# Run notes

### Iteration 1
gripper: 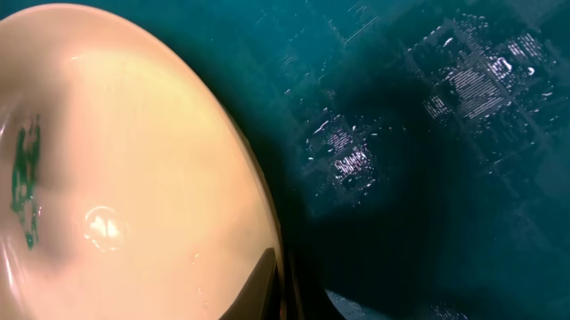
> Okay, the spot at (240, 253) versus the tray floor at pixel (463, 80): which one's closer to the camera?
The tray floor at pixel (463, 80)
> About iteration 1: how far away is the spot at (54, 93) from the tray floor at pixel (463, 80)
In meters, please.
0.157 meters
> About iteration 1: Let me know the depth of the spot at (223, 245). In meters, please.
0.106 meters

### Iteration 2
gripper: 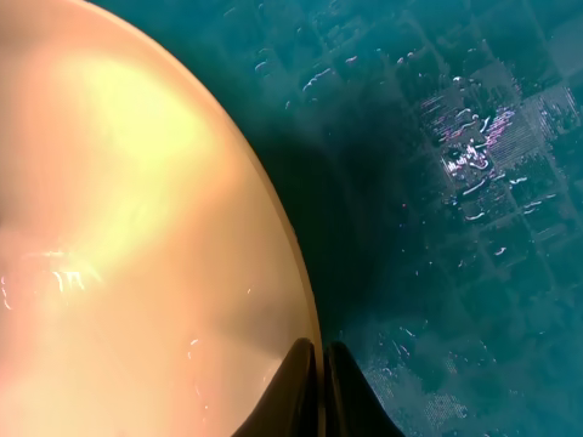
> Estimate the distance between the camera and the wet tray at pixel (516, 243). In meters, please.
0.104 meters
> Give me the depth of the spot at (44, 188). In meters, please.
0.130 meters
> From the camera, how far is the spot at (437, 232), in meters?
0.109 meters
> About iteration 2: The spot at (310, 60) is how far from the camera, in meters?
0.112 meters

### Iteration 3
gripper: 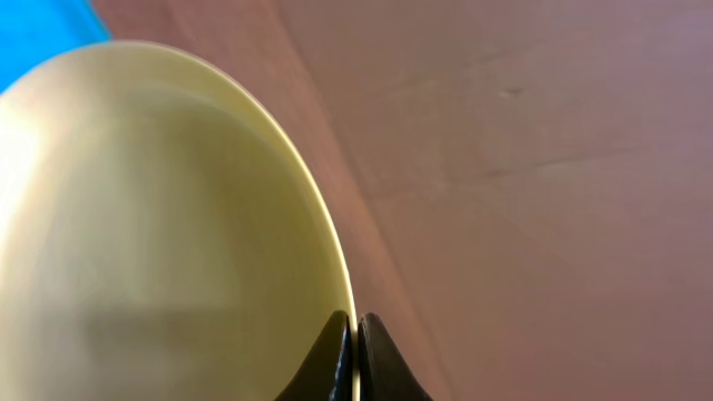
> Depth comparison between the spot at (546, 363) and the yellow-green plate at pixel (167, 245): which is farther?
The spot at (546, 363)
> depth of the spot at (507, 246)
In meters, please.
0.521 meters
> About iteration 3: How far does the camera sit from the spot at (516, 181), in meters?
0.462 meters

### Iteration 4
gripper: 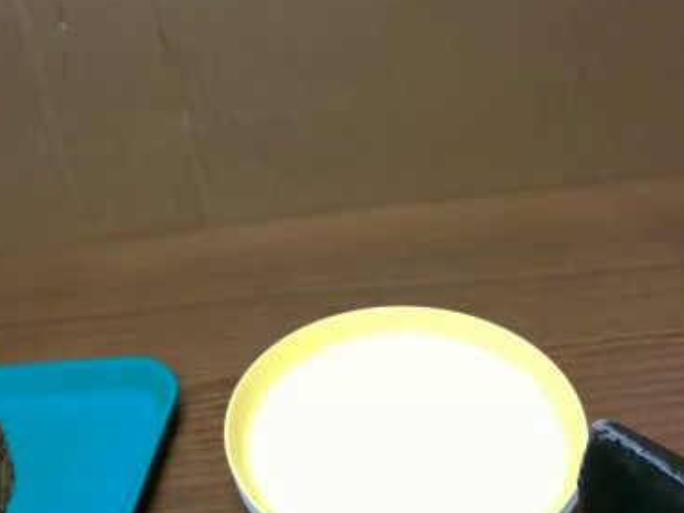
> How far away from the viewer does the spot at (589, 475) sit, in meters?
0.097 meters
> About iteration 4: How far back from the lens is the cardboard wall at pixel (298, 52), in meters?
0.563 meters
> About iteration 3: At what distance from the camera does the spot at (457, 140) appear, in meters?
0.465 meters
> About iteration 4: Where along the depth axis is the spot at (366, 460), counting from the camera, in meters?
0.324 meters
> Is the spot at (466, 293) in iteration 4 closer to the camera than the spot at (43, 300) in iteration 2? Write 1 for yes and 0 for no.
0
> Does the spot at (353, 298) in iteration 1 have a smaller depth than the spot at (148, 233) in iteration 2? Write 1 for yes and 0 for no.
1
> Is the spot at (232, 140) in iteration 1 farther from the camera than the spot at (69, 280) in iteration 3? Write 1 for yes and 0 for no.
0
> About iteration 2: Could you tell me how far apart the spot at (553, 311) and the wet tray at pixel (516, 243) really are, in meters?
0.022 meters
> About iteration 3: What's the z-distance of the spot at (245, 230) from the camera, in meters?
0.119 meters
